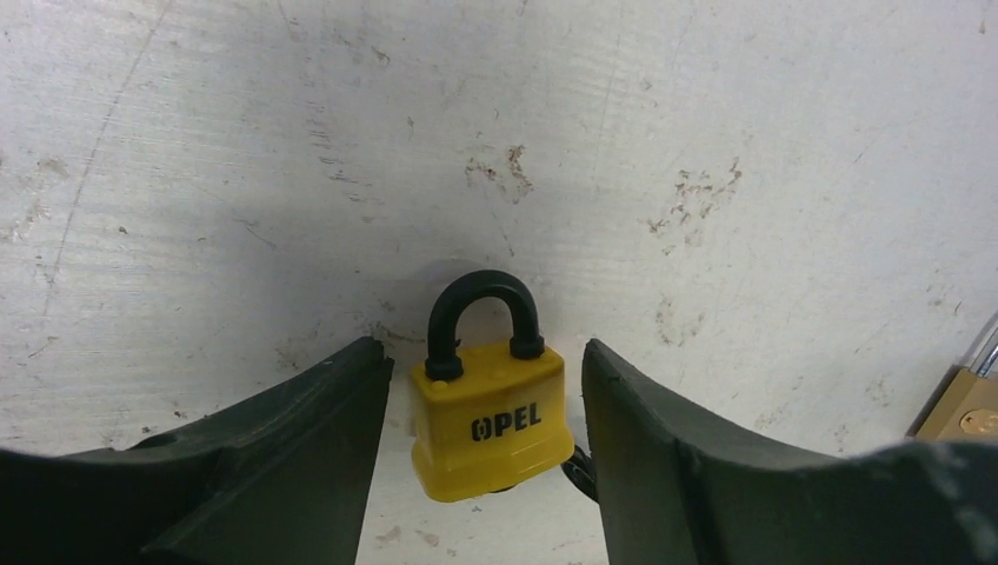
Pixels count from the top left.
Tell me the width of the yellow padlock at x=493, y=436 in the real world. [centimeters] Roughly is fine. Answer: 4 cm.
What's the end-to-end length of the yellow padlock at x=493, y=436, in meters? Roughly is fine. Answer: 0.06 m.
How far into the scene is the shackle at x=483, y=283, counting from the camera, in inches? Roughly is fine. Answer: 6 in.
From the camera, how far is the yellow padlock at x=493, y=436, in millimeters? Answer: 142 mm.
